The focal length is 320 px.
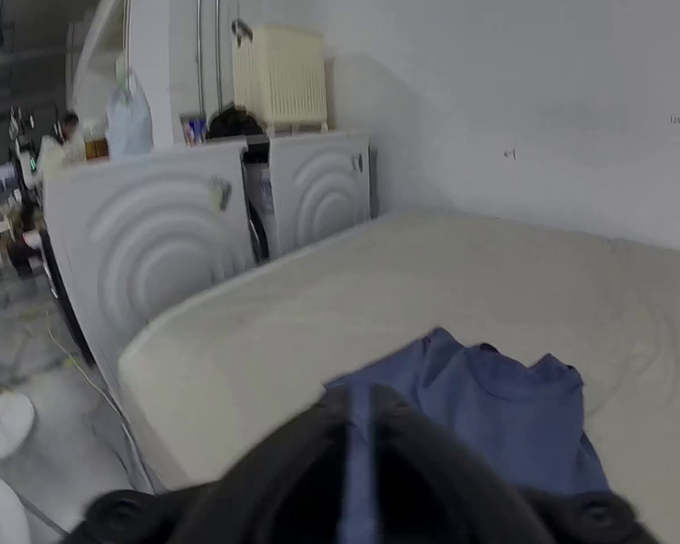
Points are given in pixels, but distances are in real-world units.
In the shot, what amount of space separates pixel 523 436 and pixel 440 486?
35.1 cm

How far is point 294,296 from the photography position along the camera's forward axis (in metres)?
0.683

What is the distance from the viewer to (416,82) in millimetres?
1221

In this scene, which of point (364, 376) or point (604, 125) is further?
point (604, 125)

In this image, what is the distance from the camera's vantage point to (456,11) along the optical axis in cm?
97.2

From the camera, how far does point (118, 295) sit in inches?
27.48

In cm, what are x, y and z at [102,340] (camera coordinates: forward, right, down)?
(68.1, -60.5, 18.6)

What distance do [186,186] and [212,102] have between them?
1.126 metres

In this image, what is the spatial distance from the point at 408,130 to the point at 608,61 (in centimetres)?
89.8

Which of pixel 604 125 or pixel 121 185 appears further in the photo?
pixel 604 125

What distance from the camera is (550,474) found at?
0.258 metres

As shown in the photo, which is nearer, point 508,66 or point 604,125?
point 604,125

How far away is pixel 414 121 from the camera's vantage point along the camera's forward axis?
1.305 meters

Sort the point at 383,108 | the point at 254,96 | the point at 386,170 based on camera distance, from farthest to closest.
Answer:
the point at 386,170, the point at 383,108, the point at 254,96

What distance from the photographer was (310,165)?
1.105 m

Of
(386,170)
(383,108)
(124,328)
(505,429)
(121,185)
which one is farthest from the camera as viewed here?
(386,170)

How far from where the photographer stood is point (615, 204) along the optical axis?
876mm

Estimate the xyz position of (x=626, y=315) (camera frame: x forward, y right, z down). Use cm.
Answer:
(47.4, 56.0, 10.1)

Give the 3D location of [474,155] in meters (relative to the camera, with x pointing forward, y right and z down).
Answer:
(1.188, 0.549, -0.467)

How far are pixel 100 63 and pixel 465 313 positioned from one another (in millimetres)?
5308

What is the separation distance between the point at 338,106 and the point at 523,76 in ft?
3.057

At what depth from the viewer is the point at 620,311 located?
493 mm

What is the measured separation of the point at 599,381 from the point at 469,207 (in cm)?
103.9
